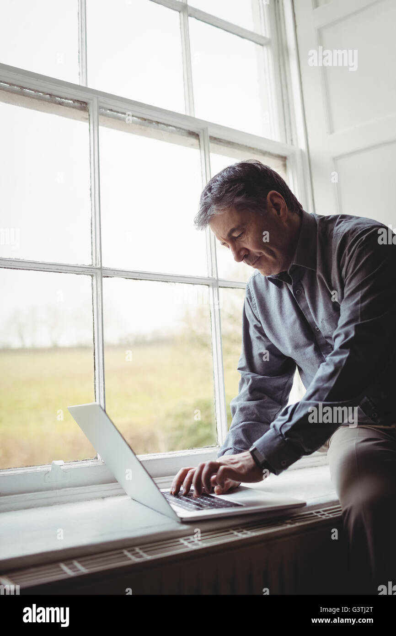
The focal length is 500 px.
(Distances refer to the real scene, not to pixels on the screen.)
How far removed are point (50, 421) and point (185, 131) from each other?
123 centimetres

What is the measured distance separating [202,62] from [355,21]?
2.13 ft

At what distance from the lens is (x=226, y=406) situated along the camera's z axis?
188cm

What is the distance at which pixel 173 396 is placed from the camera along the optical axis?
203 cm

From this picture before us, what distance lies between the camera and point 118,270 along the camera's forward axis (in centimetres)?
171

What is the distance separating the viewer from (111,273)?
1692 mm

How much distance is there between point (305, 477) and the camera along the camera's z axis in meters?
1.73

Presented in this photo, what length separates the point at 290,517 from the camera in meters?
1.17

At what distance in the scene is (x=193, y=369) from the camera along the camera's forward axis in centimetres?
201

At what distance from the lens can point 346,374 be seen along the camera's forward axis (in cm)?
116

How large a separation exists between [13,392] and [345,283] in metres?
1.03

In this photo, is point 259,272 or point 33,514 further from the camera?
point 259,272

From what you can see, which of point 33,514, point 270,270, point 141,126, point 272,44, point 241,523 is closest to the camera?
point 241,523

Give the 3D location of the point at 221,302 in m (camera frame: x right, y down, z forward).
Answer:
(0.09, -0.06, 1.95)

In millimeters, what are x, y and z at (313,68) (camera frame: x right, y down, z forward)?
(513, -1108, 2211)

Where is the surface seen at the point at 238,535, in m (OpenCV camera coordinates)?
(0.08, 0.45, 1.04)

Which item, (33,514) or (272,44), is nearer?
(33,514)

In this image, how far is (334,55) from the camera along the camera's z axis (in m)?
2.15

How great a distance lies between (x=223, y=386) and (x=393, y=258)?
837 millimetres

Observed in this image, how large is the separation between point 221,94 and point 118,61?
49 centimetres

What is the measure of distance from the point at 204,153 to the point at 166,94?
0.27 metres

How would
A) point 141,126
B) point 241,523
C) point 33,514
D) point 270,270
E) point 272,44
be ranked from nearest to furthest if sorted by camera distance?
point 241,523 < point 33,514 < point 270,270 < point 141,126 < point 272,44

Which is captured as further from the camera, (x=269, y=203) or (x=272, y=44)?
(x=272, y=44)
